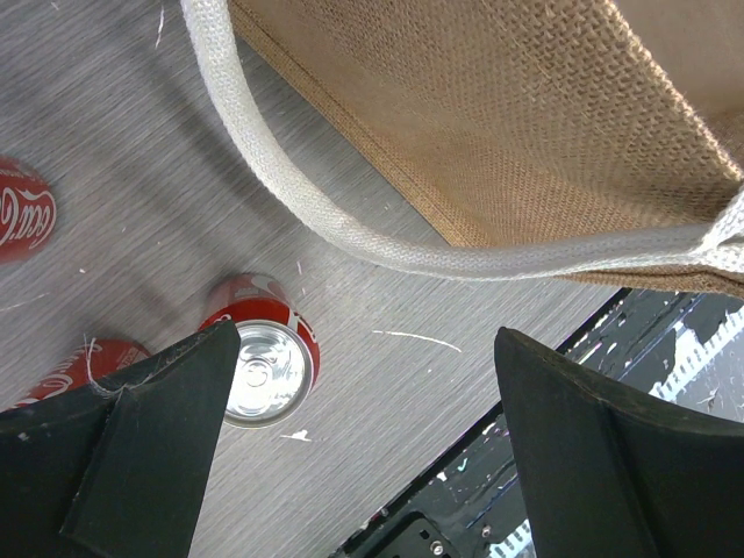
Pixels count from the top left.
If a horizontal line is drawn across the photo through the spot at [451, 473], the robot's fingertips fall above it.
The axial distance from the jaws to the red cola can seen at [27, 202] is 4 in.
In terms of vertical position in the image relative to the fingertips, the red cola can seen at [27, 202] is further up.
